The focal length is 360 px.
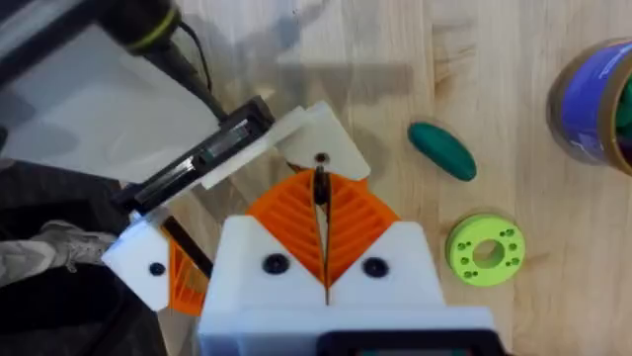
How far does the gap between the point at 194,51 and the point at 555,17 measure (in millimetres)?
376

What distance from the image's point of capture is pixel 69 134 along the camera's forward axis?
0.454 ft

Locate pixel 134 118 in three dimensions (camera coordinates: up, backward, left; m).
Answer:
(0.023, -0.156, 0.080)

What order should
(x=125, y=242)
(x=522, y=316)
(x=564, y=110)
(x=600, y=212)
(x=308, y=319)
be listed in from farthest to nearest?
(x=522, y=316), (x=600, y=212), (x=564, y=110), (x=125, y=242), (x=308, y=319)

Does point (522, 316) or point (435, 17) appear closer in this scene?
point (435, 17)

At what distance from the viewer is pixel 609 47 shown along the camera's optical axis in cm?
34.3

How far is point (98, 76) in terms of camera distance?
0.418ft

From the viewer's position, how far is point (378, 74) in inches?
15.14

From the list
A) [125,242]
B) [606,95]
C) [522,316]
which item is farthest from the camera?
[522,316]

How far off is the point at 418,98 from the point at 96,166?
0.319 metres

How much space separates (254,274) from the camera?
0.134m

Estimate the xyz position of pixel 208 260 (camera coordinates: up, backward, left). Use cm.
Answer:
(-6.3, -25.9, 8.0)

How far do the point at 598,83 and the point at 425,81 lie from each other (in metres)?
0.153

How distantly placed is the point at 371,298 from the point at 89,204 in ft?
4.204

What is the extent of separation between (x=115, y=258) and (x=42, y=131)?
0.125 meters

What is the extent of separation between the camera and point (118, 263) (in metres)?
0.229

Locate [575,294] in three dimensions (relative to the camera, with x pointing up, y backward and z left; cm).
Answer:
(-15.7, -46.3, -32.7)

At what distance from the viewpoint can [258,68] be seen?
0.379m

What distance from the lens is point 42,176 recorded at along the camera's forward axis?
1129 millimetres

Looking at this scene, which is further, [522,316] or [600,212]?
[522,316]

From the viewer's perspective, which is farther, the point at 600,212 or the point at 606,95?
the point at 600,212

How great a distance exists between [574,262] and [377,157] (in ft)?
0.943

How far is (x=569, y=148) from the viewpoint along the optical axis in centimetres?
41.2
